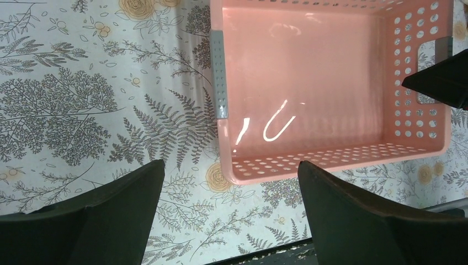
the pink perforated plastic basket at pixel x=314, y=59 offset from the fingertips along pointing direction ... 0.22 m
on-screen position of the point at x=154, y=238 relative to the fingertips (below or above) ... Below
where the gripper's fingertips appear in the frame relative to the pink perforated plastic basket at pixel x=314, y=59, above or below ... Below
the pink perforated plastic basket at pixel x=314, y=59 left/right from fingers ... Right: 0.11 m
